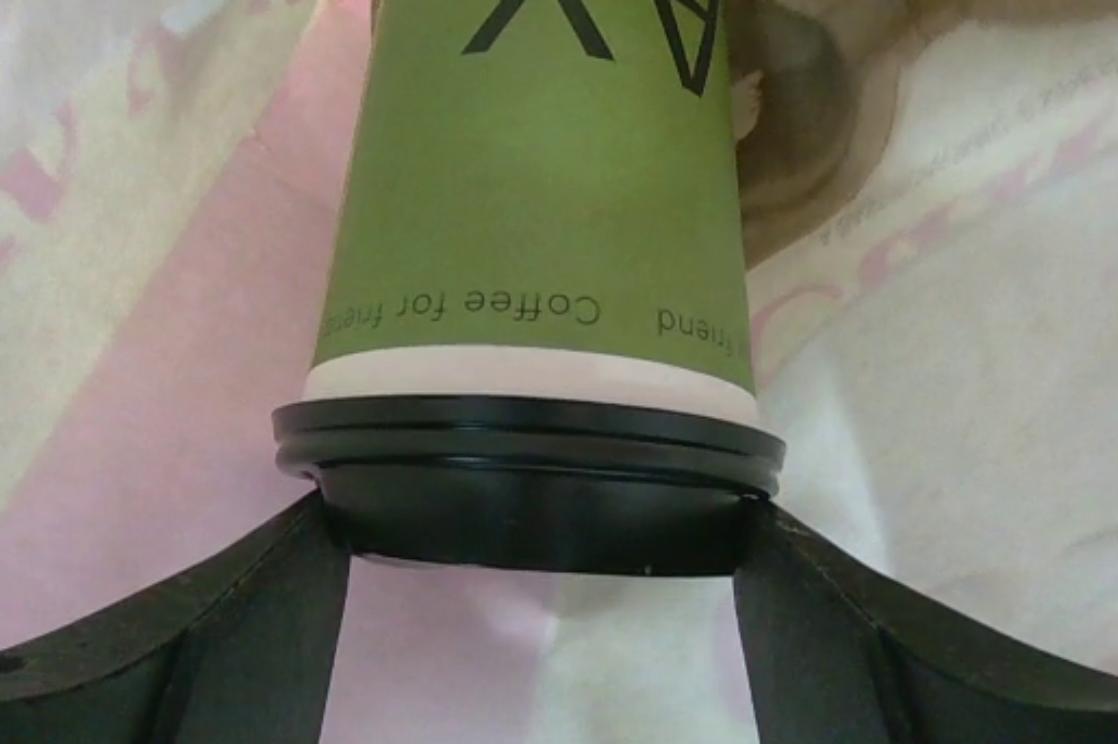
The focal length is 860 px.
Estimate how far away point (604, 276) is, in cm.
12.1
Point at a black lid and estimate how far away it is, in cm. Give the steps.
Location: (485, 482)
Opposite edges: (518, 566), (531, 398)
Size in pixels = √((531 - 518)² + (566 - 398)²) = 169 px
True size ≈ 2.3 cm
Depth = focal length · true size / size in pixels = 860 · 2.3 / 169 = 11.7 cm
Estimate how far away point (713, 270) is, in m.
0.134
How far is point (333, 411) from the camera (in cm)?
12.0
